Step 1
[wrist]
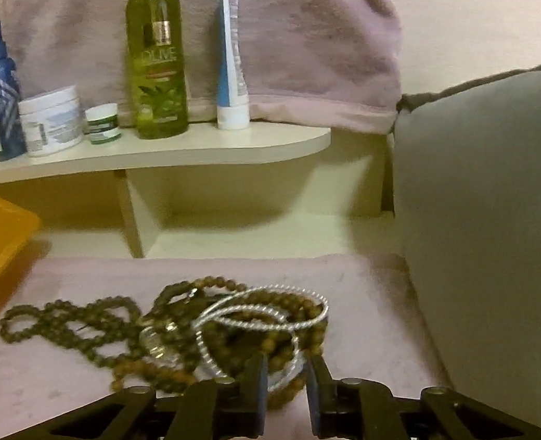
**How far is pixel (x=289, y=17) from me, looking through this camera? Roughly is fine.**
about 30 centimetres

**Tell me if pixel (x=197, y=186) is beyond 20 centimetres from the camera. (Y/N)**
Y

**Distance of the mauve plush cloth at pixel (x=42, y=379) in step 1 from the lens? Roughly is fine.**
about 20 centimetres

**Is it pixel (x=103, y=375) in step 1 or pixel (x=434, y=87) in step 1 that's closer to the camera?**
pixel (x=103, y=375) in step 1

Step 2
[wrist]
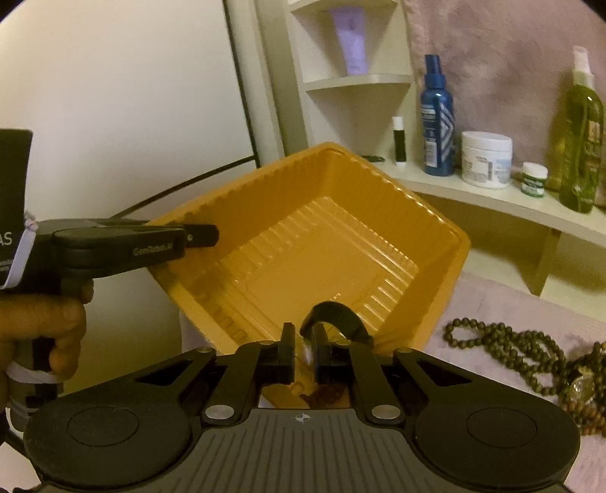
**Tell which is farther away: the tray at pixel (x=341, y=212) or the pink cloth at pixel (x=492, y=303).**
the tray

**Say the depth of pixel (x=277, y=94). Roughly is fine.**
about 51 centimetres

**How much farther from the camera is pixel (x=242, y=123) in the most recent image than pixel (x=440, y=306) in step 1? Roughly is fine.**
38 centimetres

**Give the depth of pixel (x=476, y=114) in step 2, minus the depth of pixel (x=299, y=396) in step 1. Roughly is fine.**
6 centimetres

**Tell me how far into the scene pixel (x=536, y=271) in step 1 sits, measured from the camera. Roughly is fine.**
about 14 centimetres

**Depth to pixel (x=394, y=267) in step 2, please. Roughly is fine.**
about 31 centimetres

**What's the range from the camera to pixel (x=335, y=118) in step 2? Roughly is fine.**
about 38 centimetres

